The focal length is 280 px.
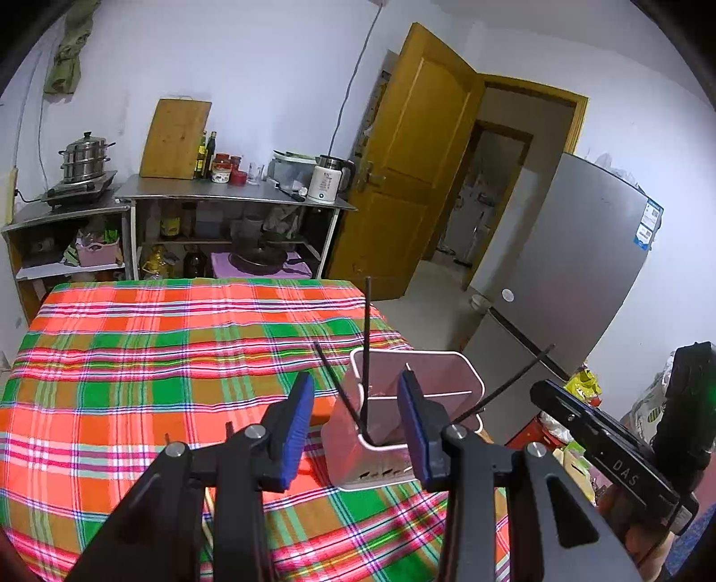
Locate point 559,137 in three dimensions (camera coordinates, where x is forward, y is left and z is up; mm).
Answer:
(1731, -2012, 1670)

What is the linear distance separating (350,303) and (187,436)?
439mm

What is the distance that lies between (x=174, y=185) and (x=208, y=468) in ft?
4.494

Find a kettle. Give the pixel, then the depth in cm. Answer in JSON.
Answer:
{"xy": [329, 179], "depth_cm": 121.7}

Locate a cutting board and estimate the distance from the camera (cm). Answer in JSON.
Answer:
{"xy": [174, 139], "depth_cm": 97.9}

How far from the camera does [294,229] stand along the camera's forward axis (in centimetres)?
160.0

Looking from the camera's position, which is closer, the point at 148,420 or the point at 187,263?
the point at 148,420

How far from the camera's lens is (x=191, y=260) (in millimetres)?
1370

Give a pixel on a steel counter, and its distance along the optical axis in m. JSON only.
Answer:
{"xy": [232, 190], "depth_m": 1.117}

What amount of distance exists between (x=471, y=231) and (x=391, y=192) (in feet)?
8.734

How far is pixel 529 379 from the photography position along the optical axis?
0.954 meters

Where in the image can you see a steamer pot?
[85, 156]

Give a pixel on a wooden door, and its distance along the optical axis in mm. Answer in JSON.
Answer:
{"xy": [411, 170], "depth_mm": 1550}

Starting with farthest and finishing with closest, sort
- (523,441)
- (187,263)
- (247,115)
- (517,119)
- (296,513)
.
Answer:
(517,119), (187,263), (247,115), (523,441), (296,513)

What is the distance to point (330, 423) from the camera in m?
0.300

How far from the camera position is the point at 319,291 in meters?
0.624

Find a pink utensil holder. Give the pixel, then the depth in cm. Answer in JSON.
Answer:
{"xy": [452, 371], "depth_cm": 31.4}

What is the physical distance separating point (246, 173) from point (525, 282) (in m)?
1.467

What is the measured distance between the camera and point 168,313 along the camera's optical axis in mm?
407

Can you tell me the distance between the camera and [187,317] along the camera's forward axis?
0.416 metres

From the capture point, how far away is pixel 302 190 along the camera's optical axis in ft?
4.273

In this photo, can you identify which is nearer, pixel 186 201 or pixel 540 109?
pixel 186 201

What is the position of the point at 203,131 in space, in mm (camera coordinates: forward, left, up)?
(1040, 766, 898)
